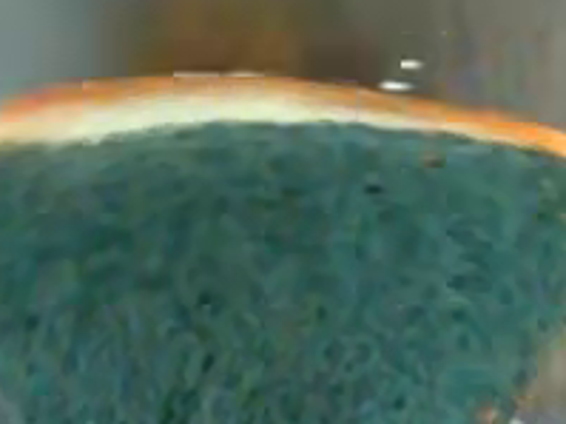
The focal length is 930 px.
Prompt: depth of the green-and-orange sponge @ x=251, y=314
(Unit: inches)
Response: It's 3.0in away.

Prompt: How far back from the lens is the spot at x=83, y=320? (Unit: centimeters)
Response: I'd say 7.9cm.

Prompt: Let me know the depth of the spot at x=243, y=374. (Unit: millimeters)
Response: Around 77mm.

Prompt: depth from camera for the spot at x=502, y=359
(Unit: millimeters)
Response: The depth is 80mm.

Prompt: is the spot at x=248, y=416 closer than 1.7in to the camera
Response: No

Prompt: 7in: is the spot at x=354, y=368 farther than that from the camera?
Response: No

